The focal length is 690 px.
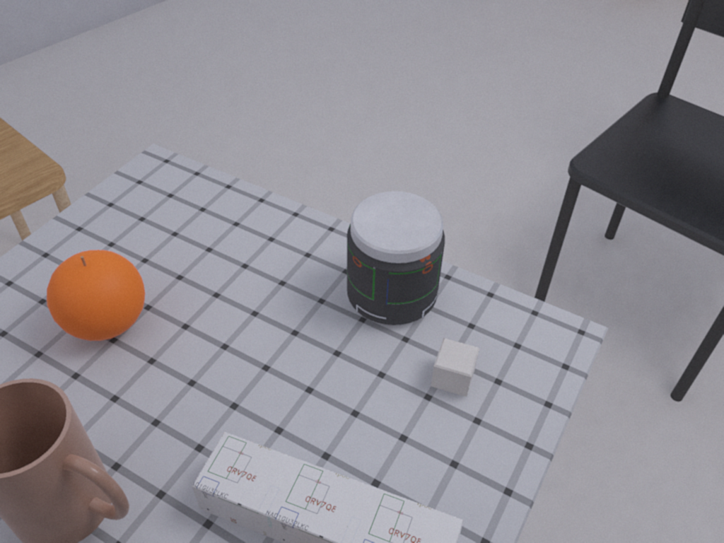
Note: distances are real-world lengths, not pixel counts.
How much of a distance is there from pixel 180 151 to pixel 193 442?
1776 millimetres

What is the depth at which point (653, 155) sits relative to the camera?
1460 mm

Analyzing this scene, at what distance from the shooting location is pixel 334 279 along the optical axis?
0.693 metres

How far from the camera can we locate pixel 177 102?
2.396 metres

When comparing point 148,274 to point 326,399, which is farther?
point 148,274

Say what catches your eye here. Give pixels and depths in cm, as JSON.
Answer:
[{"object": "mug", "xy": [53, 479], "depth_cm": 44.7}, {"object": "box", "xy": [310, 500], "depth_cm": 49.0}]

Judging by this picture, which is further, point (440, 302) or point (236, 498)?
point (440, 302)

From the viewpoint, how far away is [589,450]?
148.7 centimetres

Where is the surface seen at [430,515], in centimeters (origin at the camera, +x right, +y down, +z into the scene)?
(4.8, 17.2, 48.4)

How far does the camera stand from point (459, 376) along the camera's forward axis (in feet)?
1.903

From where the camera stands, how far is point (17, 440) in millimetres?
505

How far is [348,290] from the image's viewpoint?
0.657 metres

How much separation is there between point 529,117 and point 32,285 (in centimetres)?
199.0

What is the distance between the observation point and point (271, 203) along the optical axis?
2.533 feet

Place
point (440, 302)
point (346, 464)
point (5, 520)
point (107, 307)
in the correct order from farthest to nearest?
point (440, 302) → point (107, 307) → point (346, 464) → point (5, 520)

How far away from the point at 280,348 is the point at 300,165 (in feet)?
5.203

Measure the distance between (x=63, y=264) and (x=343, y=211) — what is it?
143.9cm

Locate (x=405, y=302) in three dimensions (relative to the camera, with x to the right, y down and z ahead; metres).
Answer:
(0.039, 0.028, 0.623)
